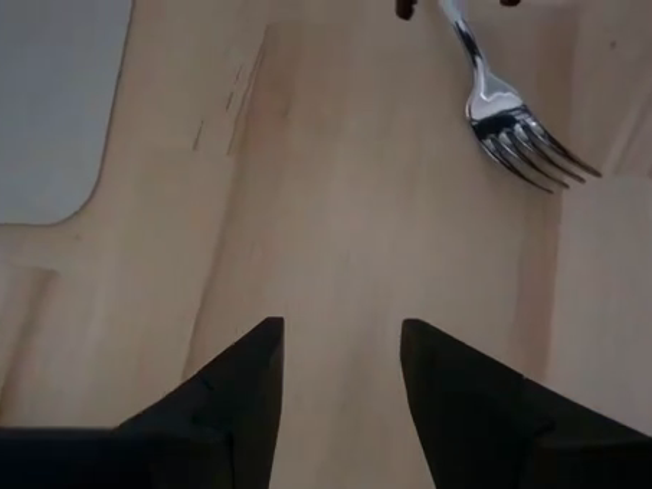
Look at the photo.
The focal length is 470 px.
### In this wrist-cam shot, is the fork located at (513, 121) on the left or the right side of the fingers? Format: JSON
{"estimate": "right"}

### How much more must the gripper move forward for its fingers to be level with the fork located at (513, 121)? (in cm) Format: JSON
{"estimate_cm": 11}

